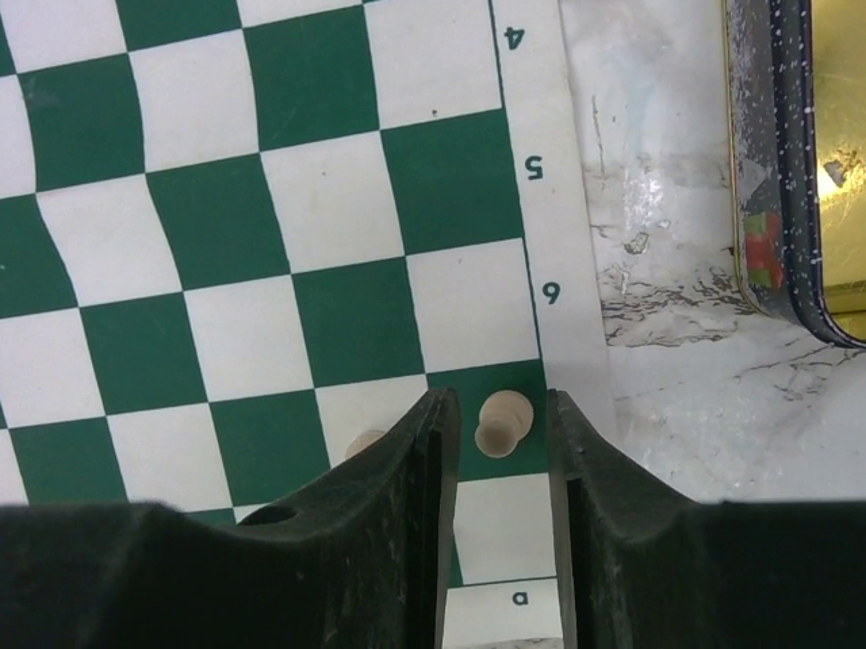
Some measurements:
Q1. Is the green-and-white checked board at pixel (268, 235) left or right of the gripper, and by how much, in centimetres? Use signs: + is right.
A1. -7.2

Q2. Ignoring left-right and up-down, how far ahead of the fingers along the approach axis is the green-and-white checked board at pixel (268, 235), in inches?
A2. 2.2

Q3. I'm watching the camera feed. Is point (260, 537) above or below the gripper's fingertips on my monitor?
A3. Below

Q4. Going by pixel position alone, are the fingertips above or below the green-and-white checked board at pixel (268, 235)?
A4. Below

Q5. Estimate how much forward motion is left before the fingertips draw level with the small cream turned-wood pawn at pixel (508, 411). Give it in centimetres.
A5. 1.2

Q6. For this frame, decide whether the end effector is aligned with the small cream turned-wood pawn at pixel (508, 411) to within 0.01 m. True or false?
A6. False

